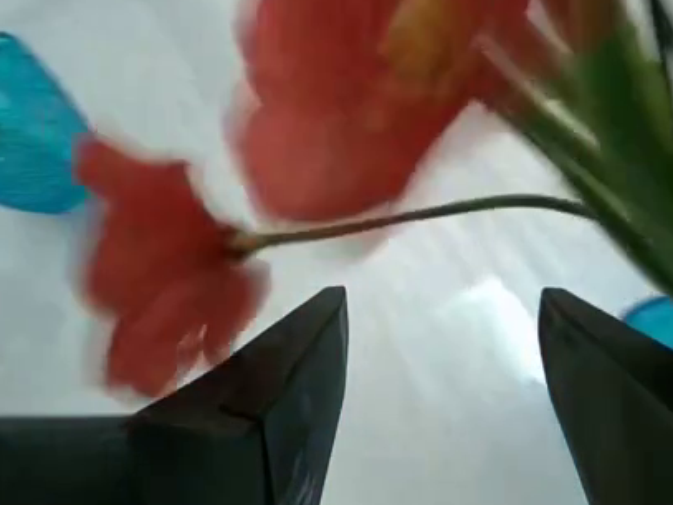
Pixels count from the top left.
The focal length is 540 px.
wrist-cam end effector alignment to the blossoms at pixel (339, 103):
Left 19 mm; up 44 mm.
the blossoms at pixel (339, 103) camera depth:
86 mm.
